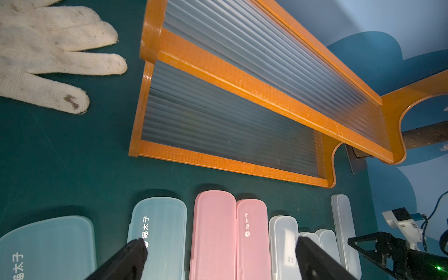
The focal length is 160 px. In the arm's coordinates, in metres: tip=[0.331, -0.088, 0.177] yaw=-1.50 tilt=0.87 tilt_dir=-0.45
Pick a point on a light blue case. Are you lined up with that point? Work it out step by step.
Light blue case: pixel (159, 214)
Where the gripper would land, going straight down: (168, 214)
Gap right in the picture ≈ -0.011 m
Gap up in the picture ≈ 0.001 m
Picture right, in the arm's axes = (cos(yaw), sin(yaw)) = (cos(-1.50), sin(-1.50)) = (0.071, -0.997)
Picture up, in the arm's axes = (-sin(yaw), cos(yaw)) = (0.997, 0.071)
Move = gap right × picture right + gap up × picture up = -0.011 × (0.071, -0.997) + 0.001 × (0.997, 0.071) = (0.000, 0.011) m
Target = tip + move = (0.331, -0.088) + (0.000, 0.011) = (0.331, -0.077) m
Distance to move = √(0.000² + 0.011²) = 0.011 m
Lined up (within 0.02 m)? 0.011 < 0.02, so yes
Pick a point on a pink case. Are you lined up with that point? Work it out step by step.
Pink case: pixel (252, 231)
Where the gripper would land, going straight down: (168, 214)
Gap right in the picture ≈ 0.154 m
Gap up in the picture ≈ -0.037 m
Picture right, in the arm's axes = (cos(yaw), sin(yaw)) = (cos(-1.50), sin(-1.50)) = (0.071, -0.997)
Picture up, in the arm's axes = (-sin(yaw), cos(yaw)) = (0.997, 0.071)
Move = gap right × picture right + gap up × picture up = 0.154 × (0.071, -0.997) + (-0.037) × (0.997, 0.071) = (-0.026, -0.156) m
Target = tip + move = (0.331, -0.088) + (-0.026, -0.156) = (0.305, -0.244) m
Distance to move = √((-0.026)² + (-0.156)²) = 0.158 m
Lined up (within 0.02 m)? 0.158 ≥ 0.02, so no
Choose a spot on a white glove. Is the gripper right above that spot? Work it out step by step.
White glove: pixel (44, 33)
Where the gripper would land, going straight down: (168, 214)
Gap right in the picture ≈ -0.165 m
Gap up in the picture ≈ 0.210 m
Picture right, in the arm's axes = (cos(yaw), sin(yaw)) = (cos(-1.50), sin(-1.50)) = (0.071, -0.997)
Picture up, in the arm's axes = (-sin(yaw), cos(yaw)) = (0.997, 0.071)
Move = gap right × picture right + gap up × picture up = -0.165 × (0.071, -0.997) + 0.210 × (0.997, 0.071) = (0.198, 0.179) m
Target = tip + move = (0.331, -0.088) + (0.198, 0.179) = (0.529, 0.091) m
Distance to move = √(0.198² + 0.179²) = 0.267 m
Lined up (within 0.02 m)? 0.267 ≥ 0.02, so no
